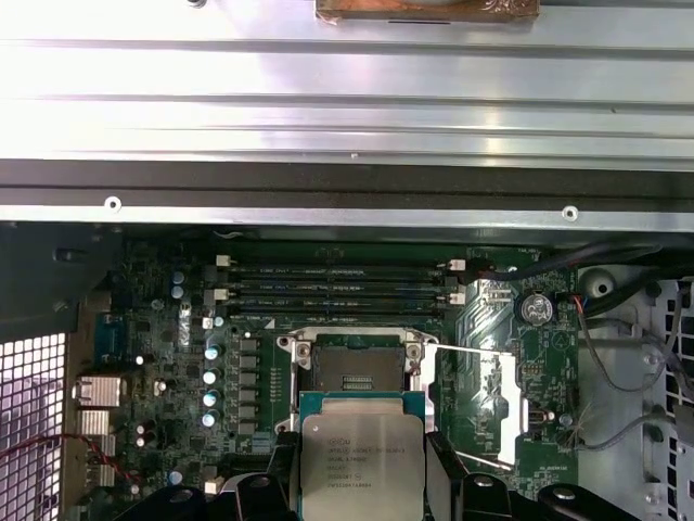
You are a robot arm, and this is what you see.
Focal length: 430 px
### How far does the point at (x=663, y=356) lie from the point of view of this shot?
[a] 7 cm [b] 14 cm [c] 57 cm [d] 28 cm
[d]

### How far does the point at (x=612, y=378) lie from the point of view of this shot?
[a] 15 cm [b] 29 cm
[b]

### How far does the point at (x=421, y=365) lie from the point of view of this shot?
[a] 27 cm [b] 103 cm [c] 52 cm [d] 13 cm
[a]

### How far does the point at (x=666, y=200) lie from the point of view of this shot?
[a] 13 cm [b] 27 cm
[a]

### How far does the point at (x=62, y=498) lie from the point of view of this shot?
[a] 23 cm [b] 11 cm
[a]

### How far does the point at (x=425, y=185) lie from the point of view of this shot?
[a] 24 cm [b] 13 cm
[b]

